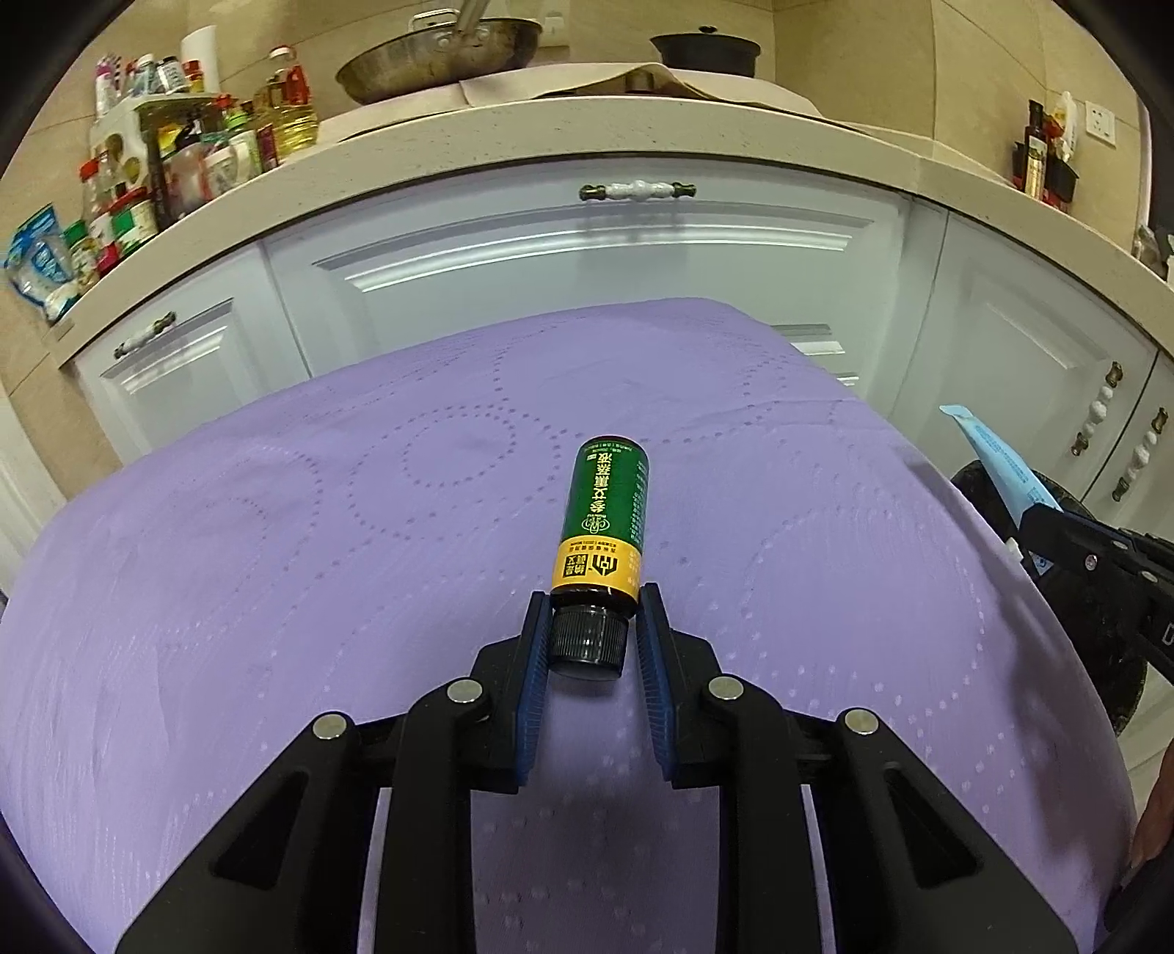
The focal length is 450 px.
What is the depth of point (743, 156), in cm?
35.4
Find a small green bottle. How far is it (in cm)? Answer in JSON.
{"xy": [596, 564], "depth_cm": 11.3}
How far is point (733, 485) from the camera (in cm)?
18.0
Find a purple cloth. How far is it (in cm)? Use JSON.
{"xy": [328, 548], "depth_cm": 16.9}
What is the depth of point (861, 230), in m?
0.442
